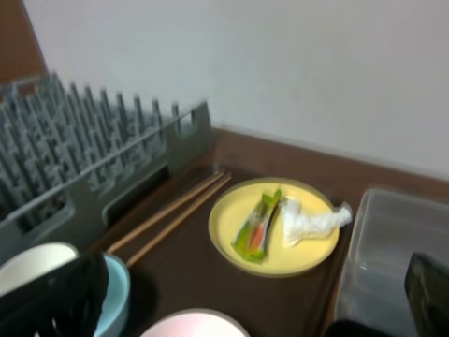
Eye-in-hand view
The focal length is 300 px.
(1) I need to know whether the chopstick seen at column 136, row 257 is less than 500mm from the hand's fingertips.
A. No
B. Yes
Solution: B
(2) The gripper should point straight at the blue bowl seen at column 115, row 307. How far must it move in each in-plane direction?
A. left by 143mm / down by 191mm
B. left by 143mm / up by 191mm
C. right by 143mm / up by 191mm
D. right by 143mm / down by 191mm
Solution: A
(3) Fingertips to the white bowl seen at column 46, row 256: how far?
A. 549mm
B. 300mm
C. 90mm
D. 164mm
Solution: B
(4) Align with the brown tray seen at column 183, row 276: left or right?
A. right
B. left
Solution: B
